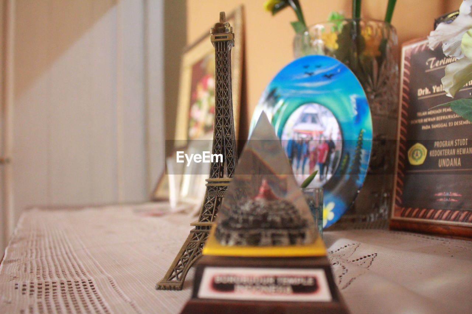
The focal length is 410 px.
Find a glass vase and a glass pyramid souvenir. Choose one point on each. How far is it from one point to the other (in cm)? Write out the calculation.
Glass vase: pixel (381, 98), depth ≈ 40.6 cm
Glass pyramid souvenir: pixel (263, 200), depth ≈ 22.8 cm
Gap across the image ≈ 15.4 cm
Depth gap = 40.6 - 22.8 = 17.8 cm
Total distance = √(gap across the image² + depth gap²) = √(15.4² + 17.8²) = 23.5 cm
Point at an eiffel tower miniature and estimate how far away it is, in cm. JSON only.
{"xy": [216, 168], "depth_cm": 30.5}
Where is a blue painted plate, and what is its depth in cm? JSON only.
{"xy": [322, 127], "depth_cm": 40.4}
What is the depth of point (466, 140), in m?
0.344
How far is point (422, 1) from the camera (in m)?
0.416
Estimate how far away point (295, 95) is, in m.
0.413
